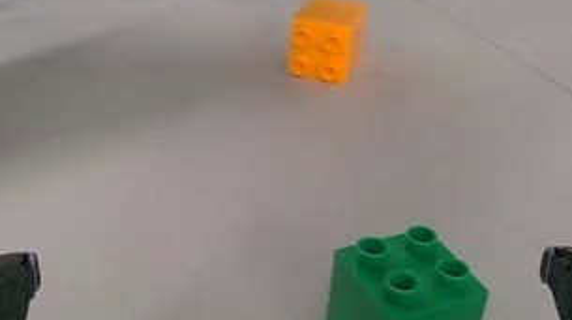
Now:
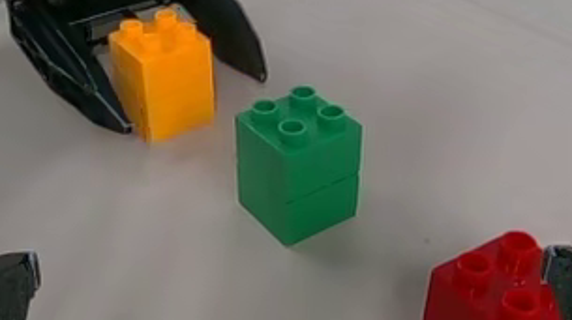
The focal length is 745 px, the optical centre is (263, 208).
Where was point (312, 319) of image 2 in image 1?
out of view
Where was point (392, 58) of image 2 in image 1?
[529, 187]
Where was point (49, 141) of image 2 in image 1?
[126, 227]
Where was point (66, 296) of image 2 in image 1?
out of view
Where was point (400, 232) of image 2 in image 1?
out of view
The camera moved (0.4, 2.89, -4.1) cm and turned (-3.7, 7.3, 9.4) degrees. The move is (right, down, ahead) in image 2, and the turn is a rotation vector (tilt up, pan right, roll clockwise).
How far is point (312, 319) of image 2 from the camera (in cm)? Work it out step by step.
Match in image 1: out of view, so can't triangulate
Depth ≈ 23.1 cm
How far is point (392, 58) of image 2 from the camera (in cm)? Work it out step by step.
Match in image 1: (529, 187)
Lens distortion: small
Without the rotation = (529, 187) rotated by (3.7, -7.3, -9.4) degrees = (417, 106)
Parallax in y = 106 - 58 = 48 px
Pixels from centre = 106 - 208 = -102 px
Depth = (focal length * move down - pixels from centre * move ahead) / parallax = (745 * 2.89 - (-102) * (-4.1)) / 48 = (2153.05 - 418.2) / 48 = 1734.85 / 48 = 36.1 cm
